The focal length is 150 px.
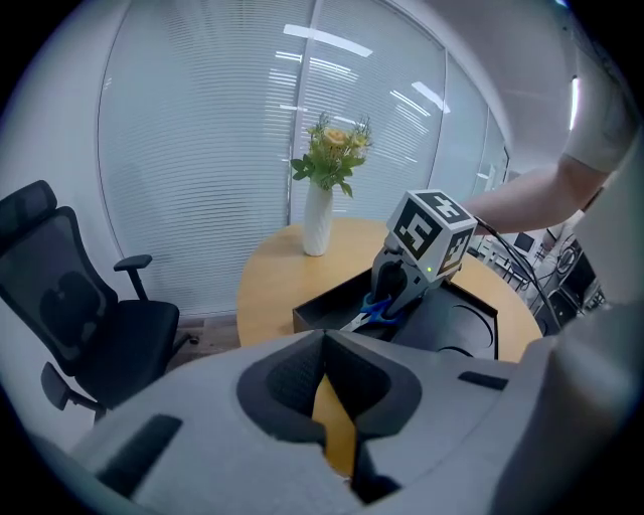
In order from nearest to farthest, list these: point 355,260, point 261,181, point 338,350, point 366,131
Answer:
point 338,350, point 366,131, point 355,260, point 261,181

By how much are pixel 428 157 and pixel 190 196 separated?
1.601 metres

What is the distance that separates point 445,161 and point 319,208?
1489 mm

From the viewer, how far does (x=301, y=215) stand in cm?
84.9

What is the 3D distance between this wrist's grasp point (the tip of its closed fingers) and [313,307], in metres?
0.100

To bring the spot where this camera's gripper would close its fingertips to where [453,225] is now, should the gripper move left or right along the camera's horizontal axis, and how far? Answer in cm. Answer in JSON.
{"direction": "right", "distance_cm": 11.5}

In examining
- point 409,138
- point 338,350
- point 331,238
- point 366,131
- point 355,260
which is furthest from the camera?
point 409,138

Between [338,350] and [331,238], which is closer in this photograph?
[338,350]

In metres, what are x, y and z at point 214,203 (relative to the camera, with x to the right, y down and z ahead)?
(-0.539, -0.262, 0.645)

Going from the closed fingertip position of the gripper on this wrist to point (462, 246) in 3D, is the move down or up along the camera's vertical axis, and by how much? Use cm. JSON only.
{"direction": "up", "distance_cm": 6.4}

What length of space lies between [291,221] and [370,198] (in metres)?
0.548

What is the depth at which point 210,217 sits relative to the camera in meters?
0.669

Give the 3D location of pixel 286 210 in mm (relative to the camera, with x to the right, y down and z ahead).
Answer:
(-202, -252, 812)

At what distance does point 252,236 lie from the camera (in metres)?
0.811

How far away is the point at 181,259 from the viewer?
27.31 inches

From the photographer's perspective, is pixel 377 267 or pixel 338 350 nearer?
pixel 338 350

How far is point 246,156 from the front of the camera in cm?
59.6

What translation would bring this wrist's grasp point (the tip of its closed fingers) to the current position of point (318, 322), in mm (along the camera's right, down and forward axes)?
(-14, 52, 118)

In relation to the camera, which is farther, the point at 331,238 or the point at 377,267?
the point at 331,238

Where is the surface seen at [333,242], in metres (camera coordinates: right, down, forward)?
(0.037, -0.044, 0.509)

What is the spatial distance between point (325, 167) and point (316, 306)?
254 mm

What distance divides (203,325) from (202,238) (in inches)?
28.51

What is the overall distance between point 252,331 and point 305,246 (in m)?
0.257

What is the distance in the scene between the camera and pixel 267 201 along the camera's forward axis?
2.454ft

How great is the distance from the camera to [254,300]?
0.251 meters

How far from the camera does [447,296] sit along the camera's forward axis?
0.216 m

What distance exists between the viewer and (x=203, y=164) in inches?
21.02
